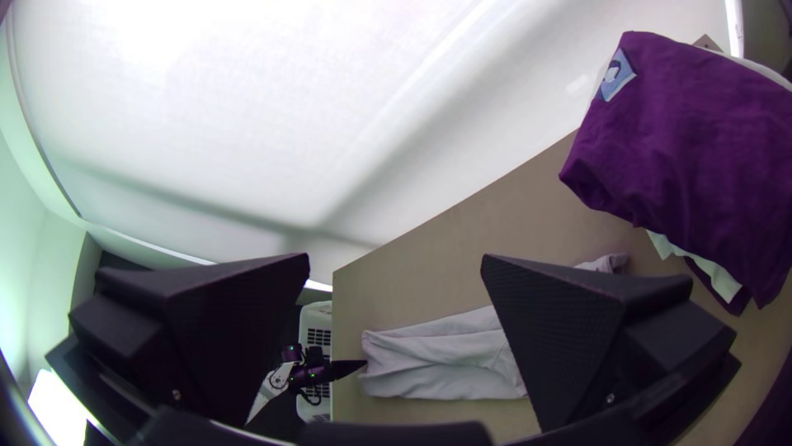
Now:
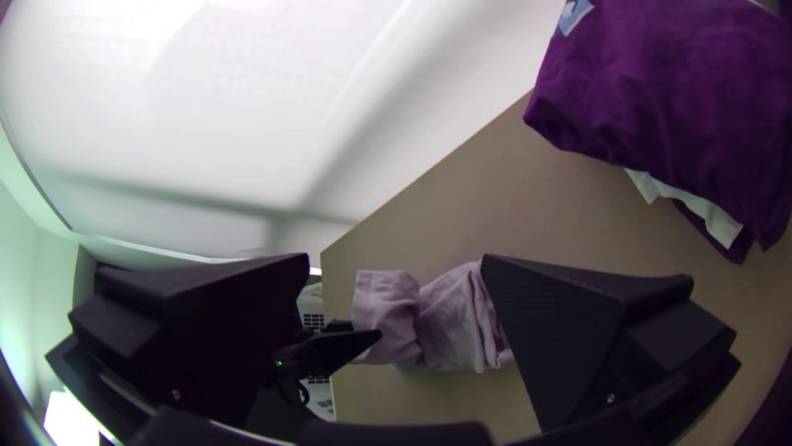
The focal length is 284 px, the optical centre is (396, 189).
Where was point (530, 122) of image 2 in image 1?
[565, 180]
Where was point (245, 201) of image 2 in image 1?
[265, 215]
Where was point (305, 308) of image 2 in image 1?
[311, 322]
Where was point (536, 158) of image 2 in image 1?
[561, 207]
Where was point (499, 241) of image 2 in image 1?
hidden
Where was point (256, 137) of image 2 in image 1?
[285, 156]
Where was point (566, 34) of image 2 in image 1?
[607, 100]
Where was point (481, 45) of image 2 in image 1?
[518, 90]
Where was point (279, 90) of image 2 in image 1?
[316, 114]
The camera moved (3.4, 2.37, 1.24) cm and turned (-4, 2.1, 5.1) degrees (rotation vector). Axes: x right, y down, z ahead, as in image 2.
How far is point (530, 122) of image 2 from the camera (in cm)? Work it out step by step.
In image 1: (565, 180)
Lens distortion: too large to triangulate
Depth: about 25.7 cm
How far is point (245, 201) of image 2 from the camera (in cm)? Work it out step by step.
In image 1: (265, 215)
Lens distortion: too large to triangulate
Depth: about 73.0 cm
